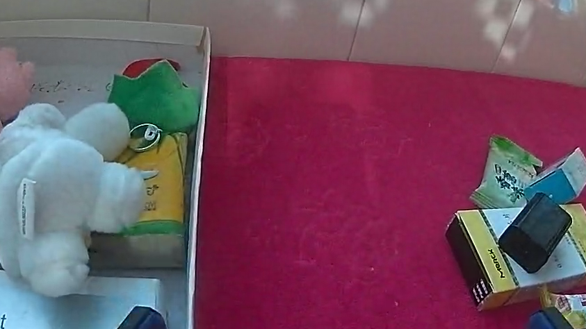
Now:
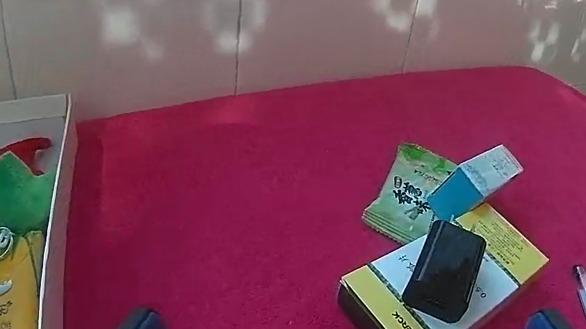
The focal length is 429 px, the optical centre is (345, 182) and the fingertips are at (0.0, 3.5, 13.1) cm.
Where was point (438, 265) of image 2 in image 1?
[531, 223]
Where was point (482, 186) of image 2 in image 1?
[575, 186]
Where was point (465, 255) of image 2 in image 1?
[553, 222]
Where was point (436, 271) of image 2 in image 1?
[529, 227]
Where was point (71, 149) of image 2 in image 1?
[207, 75]
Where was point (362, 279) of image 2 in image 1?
[472, 217]
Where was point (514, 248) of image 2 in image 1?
out of view
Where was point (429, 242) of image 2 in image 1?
[527, 207]
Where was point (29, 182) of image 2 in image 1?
[179, 91]
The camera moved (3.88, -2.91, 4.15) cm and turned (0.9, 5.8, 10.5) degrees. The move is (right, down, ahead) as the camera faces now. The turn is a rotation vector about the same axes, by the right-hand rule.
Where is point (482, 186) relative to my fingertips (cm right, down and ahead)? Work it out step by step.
Match in image 1: (575, 186)
Lens distortion: too large to triangulate
Depth ~ 24.3 cm
Right of the camera ~ 8.0 cm
Down from the camera ~ 0.2 cm
From the fingertips = (right, down, depth) - fingertips = (8.0, 0.2, 24.3) - (0.0, 3.5, 13.1) = (8.0, -3.3, 11.2) cm
If I closed now, would that point be between the fingertips? no
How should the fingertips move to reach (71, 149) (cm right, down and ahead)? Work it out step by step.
Match in image 1: (207, 75)
Lens distortion: too large to triangulate
Depth ~ 24.9 cm
Right of the camera ~ -18.6 cm
Down from the camera ~ -2.3 cm
From the fingertips = (right, down, depth) - fingertips = (-18.6, -2.3, 24.9) - (0.0, 3.5, 13.1) = (-18.6, -5.8, 11.8) cm
If I closed now, would that point be between the fingertips? no
